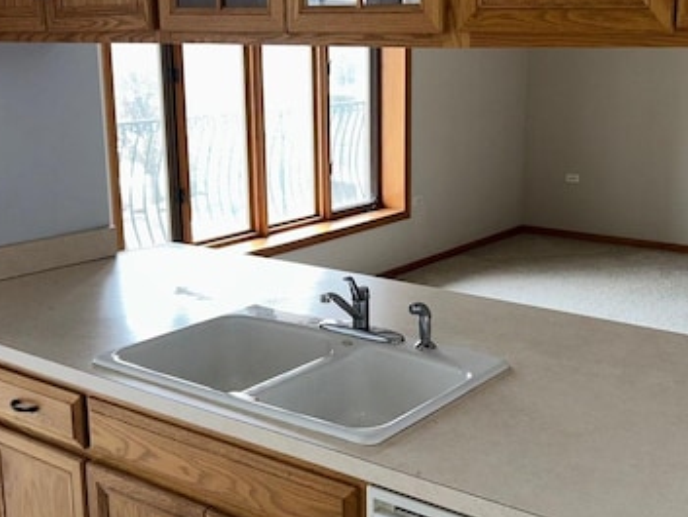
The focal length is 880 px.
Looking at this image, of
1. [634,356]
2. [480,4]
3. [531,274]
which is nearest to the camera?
[480,4]

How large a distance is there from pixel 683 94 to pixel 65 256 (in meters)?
5.63

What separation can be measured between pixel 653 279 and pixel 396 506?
5.28 m

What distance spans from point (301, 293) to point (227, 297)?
21 cm

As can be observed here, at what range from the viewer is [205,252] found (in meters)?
3.10

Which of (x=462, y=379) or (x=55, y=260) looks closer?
(x=462, y=379)

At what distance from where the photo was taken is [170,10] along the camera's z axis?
213 cm

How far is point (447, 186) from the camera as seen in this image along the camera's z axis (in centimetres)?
687

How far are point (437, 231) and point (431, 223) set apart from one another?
0.12m

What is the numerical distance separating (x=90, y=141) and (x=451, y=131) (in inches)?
164

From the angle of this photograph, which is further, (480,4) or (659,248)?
(659,248)

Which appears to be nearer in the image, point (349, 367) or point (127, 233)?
point (349, 367)

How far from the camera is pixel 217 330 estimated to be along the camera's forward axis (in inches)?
91.9

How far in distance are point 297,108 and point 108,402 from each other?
366 centimetres

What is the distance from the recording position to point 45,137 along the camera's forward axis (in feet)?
9.56

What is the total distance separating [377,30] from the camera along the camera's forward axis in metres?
1.80

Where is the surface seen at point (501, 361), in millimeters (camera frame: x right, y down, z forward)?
(354, 231, 1947)

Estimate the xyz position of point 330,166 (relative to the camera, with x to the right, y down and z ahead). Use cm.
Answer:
(-9, -61, 579)

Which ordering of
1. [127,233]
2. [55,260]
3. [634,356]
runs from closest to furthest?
[634,356] < [55,260] < [127,233]

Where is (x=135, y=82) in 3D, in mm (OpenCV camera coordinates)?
(-1028, -871, 4413)

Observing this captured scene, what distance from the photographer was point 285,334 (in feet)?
7.50

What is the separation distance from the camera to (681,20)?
1.41m

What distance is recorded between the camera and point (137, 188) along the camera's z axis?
454 cm
